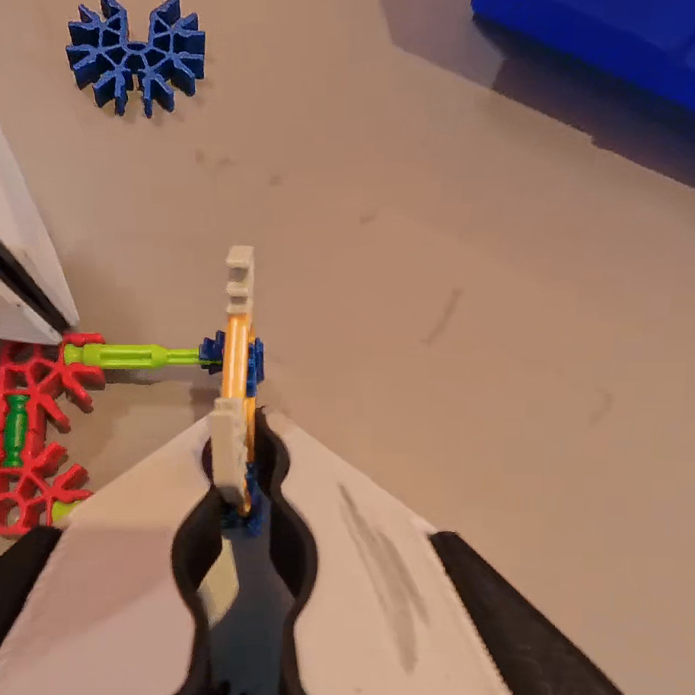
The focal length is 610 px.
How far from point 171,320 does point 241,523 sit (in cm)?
5.7

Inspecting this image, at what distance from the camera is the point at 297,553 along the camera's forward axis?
0.096 meters

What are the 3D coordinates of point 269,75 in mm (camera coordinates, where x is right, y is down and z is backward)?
(-25, -74, -196)

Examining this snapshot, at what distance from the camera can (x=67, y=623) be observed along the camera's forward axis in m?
0.068

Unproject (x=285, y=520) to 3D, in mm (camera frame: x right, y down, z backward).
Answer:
(-11, 30, -100)

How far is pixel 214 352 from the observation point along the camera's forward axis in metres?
0.139

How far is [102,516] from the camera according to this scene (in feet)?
0.293

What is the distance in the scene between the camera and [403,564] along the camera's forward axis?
0.286 feet

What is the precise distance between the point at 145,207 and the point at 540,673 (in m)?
0.148

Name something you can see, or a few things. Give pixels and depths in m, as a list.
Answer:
- red connector plate (27, 444): 0.132 m
- grey worktop (549, 499): 0.161 m

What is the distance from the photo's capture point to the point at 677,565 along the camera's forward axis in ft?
0.528

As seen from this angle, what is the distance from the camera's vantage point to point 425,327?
17.4 cm

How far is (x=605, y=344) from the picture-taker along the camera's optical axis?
0.599 feet
